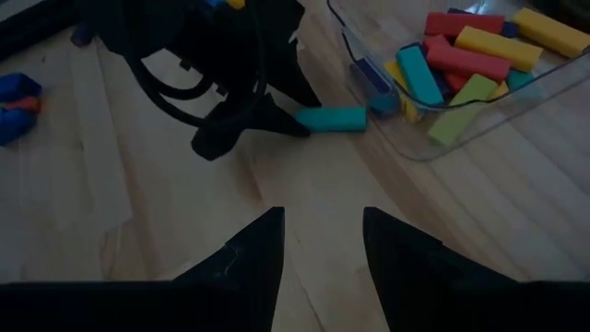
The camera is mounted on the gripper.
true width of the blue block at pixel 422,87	25 millimetres
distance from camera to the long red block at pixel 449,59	303 millimetres
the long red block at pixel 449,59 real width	24 millimetres
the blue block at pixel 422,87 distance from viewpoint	293 millimetres
